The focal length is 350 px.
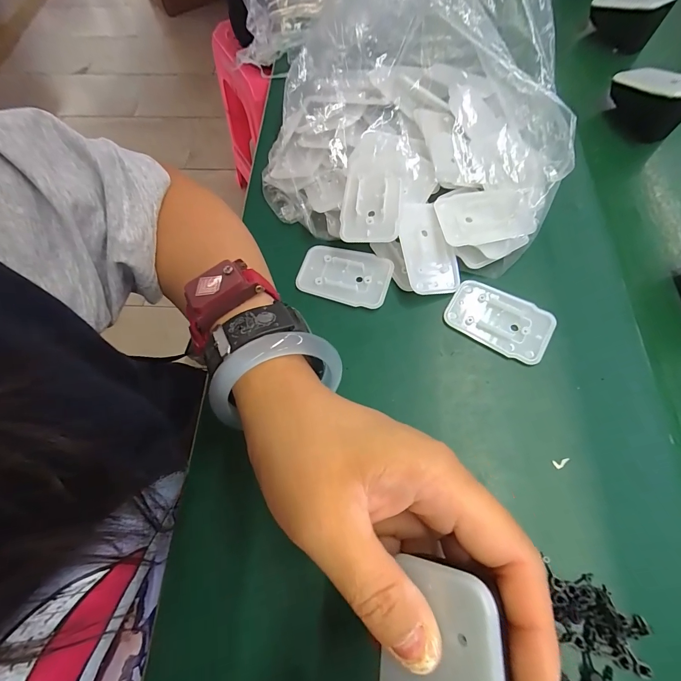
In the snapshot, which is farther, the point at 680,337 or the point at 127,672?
the point at 680,337

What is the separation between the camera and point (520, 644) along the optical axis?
10.5 centimetres

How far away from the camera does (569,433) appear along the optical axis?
218mm

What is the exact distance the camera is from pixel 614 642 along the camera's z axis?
0.171 metres

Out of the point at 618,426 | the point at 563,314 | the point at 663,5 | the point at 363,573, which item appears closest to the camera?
the point at 363,573

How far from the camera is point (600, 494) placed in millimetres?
204

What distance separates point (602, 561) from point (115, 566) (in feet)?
0.793

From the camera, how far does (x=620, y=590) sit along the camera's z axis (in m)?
0.184

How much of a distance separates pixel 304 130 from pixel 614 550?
352 mm

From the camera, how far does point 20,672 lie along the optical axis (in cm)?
12.1

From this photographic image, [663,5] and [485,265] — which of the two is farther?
[663,5]

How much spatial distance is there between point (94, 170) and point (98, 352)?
10.6 cm

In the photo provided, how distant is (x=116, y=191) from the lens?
0.202 metres

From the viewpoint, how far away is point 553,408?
0.736 ft

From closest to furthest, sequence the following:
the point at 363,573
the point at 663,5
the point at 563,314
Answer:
the point at 363,573 < the point at 563,314 < the point at 663,5

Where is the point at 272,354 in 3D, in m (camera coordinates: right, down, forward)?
(-0.031, 0.006, 0.160)

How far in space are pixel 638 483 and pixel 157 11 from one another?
2961mm

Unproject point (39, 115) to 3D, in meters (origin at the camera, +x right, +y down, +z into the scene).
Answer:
(-0.157, -0.117, 0.184)

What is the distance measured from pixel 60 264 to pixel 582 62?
560 mm

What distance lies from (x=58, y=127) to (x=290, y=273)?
6.08 inches

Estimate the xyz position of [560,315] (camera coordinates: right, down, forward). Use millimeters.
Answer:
(154, -18, 247)

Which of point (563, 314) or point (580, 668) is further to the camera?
point (563, 314)

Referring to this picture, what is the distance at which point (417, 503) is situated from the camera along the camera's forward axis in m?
0.122
